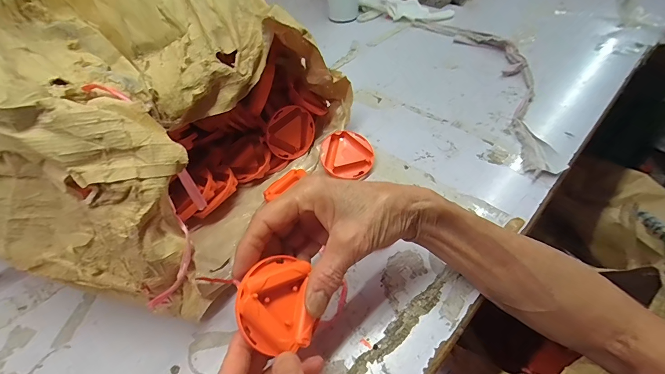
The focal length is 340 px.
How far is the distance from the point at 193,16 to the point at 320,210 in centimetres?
22.7

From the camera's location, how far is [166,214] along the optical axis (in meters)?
0.212

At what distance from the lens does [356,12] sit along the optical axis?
72.1 centimetres

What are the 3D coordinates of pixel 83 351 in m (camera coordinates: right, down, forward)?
(-0.211, 0.139, 0.284)

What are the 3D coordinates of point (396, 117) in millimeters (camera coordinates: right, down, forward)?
(92, -99, 478)

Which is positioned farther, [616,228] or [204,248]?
[616,228]

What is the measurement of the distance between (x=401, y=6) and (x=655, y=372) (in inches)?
27.48

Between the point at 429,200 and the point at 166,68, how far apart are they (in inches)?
10.18

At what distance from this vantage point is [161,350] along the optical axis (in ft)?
0.913

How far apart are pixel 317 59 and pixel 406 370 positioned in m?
0.299

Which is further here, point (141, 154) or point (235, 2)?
point (235, 2)

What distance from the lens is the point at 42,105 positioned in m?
0.175

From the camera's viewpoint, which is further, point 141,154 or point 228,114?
point 228,114

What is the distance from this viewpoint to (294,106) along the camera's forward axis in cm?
39.5

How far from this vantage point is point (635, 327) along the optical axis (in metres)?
0.252

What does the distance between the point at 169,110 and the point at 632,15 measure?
32.35 inches

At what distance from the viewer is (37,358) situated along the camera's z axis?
282mm

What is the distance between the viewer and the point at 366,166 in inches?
15.76

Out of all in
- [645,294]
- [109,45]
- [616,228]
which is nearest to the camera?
[109,45]

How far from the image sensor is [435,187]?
1.249ft

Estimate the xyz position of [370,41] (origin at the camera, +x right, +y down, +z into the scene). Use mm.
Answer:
(74, -280, 645)

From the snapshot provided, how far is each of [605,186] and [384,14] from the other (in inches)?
30.14

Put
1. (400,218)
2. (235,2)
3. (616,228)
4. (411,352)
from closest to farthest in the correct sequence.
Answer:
(400,218) → (411,352) → (235,2) → (616,228)
